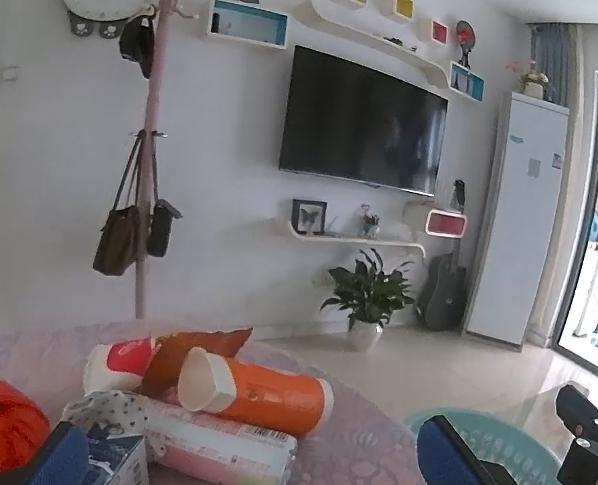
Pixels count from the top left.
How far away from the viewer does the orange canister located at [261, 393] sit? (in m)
Depth: 0.273 m.

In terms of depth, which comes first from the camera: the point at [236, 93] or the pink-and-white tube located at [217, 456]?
That would be the pink-and-white tube located at [217, 456].

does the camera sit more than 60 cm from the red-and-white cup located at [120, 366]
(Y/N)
N

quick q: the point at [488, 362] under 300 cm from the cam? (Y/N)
Y

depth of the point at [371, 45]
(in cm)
It's roughly 199.4 cm from the lens.

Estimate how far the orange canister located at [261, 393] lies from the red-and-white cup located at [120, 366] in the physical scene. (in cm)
My estimate is 14.2 cm.

